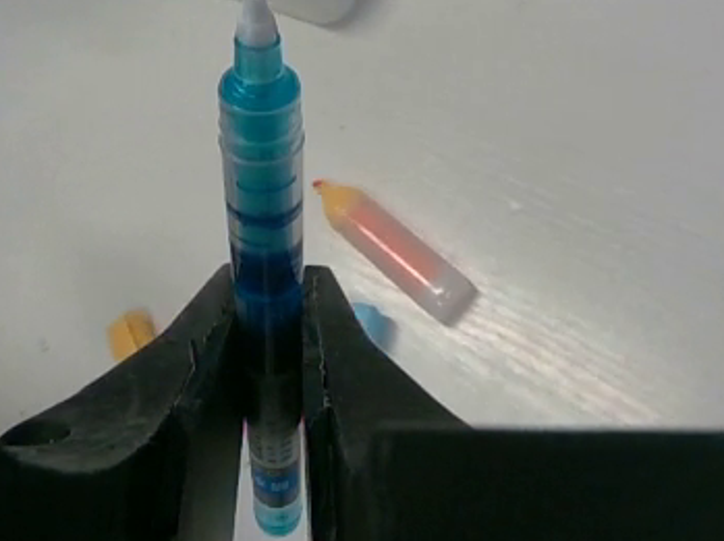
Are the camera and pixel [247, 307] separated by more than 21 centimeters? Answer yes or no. no
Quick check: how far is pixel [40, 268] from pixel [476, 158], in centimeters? 28.4 centimeters
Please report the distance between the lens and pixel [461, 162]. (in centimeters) 39.9 centimeters
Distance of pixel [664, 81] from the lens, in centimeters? 36.7 centimeters
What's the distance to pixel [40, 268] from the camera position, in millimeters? 504 millimeters
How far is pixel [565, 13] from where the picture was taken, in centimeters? 39.8 centimeters
